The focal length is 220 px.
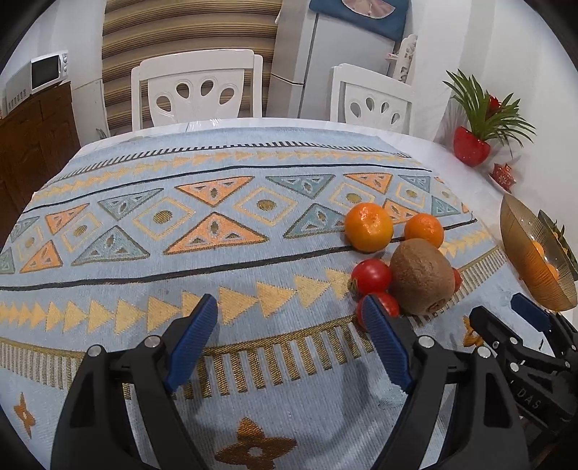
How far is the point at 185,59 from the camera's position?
1.288 feet

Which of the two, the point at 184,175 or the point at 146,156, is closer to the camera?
the point at 184,175

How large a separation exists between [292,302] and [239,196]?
0.119 metres

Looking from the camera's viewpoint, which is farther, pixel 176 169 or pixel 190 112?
pixel 190 112

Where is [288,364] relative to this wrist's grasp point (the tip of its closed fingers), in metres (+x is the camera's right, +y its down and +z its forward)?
(0.000, 0.041, -0.011)

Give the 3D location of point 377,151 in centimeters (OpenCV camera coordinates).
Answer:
(15.9, -15.9, 36.2)

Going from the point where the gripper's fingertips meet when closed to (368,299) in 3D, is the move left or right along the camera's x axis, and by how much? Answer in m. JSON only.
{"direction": "right", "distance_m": 0.043}

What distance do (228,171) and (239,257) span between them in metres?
0.120

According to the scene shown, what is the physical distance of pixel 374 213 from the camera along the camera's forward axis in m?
0.180

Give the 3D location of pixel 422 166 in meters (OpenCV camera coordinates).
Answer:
(0.256, -0.140, 0.358)

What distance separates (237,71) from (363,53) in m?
0.783

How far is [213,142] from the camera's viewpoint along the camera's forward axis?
309 millimetres

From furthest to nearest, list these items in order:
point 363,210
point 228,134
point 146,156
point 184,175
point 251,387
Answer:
point 228,134 > point 146,156 > point 184,175 > point 363,210 > point 251,387

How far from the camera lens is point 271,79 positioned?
1.214 metres

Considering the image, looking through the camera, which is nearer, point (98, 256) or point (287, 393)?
point (287, 393)

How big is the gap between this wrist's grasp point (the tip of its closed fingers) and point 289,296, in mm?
23

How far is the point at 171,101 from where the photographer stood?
45.1cm

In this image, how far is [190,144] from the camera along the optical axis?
0.966 feet

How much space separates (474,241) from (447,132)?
0.676m

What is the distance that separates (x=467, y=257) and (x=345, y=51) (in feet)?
3.650

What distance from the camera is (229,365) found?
0.114 meters

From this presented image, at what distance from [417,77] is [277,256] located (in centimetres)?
95.8

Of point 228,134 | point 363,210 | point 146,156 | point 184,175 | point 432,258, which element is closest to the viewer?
point 432,258

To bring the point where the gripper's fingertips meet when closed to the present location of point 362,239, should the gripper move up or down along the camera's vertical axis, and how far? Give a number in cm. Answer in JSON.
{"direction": "up", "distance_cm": 3.5}

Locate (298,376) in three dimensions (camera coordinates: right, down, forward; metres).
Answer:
(0.005, 0.081, 0.115)

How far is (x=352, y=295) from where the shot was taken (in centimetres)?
16.0

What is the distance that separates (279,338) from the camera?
131 millimetres
